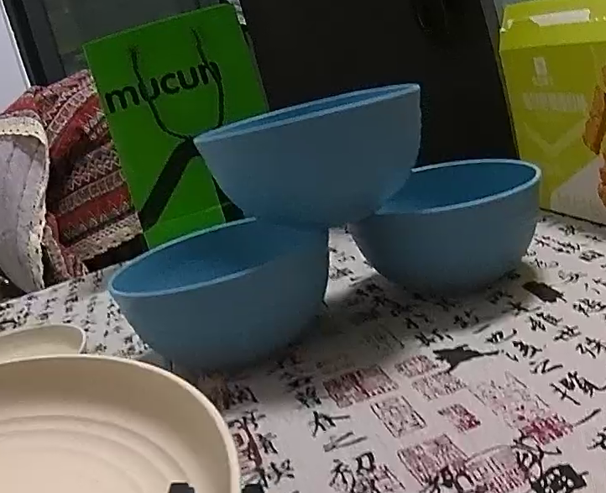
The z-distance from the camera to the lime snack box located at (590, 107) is 48.2 centimeters.
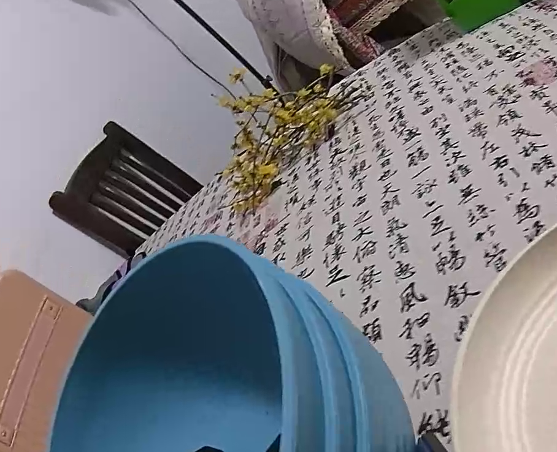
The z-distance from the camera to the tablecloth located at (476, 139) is 39.1 centimeters.
